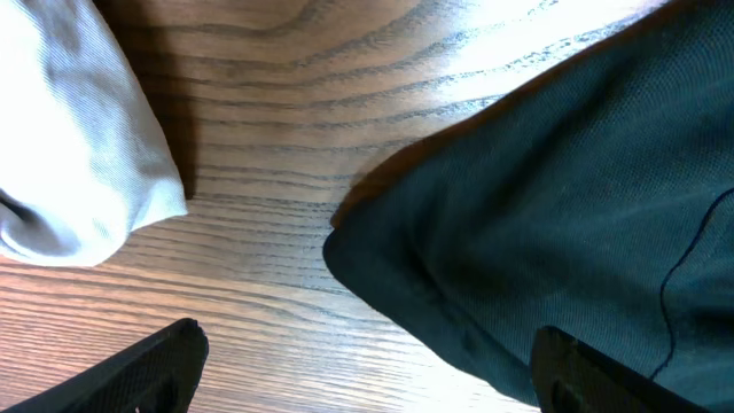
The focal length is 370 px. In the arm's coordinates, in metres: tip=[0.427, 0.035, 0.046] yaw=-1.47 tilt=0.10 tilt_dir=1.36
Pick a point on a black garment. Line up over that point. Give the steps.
Black garment: at (556, 225)
Going straight down, the gripper lands at: (378, 243)
Gap right in the picture ≈ 0.062 m
Gap up in the picture ≈ 0.011 m
Picture right, in the arm's axes = (cos(yaw), sin(yaw)) = (cos(-1.47), sin(-1.47)) = (0.101, -0.995)
Picture up, in the arm's axes = (-sin(yaw), cos(yaw)) = (0.995, 0.101)
Move = gap right × picture right + gap up × picture up = 0.062 × (0.101, -0.995) + 0.011 × (0.995, 0.101) = (0.017, -0.061) m
New position = tip + move = (0.427, 0.035) + (0.017, -0.061) = (0.444, -0.026) m
Length of the move = √(0.017² + (-0.061)²) = 0.063 m
Already lined up (within 0.02 m)? 0.063 ≥ 0.02, so no
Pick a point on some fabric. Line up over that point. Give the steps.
Fabric: at (90, 181)
Going straight down, the gripper lands at: (378, 243)
Gap right in the picture ≈ -0.080 m
Gap up in the picture ≈ 0.033 m
Picture right, in the arm's axes = (cos(yaw), sin(yaw)) = (cos(-1.47), sin(-1.47)) = (0.101, -0.995)
Picture up, in the arm's axes = (-sin(yaw), cos(yaw)) = (0.995, 0.101)
Move = gap right × picture right + gap up × picture up = -0.080 × (0.101, -0.995) + 0.033 × (0.995, 0.101) = (0.025, 0.083) m
New position = tip + move = (0.427, 0.035) + (0.025, 0.083) = (0.452, 0.118) m
Length of the move = √(0.025² + 0.083²) = 0.087 m
Already lined up (within 0.02 m)? 0.087 ≥ 0.02, so no
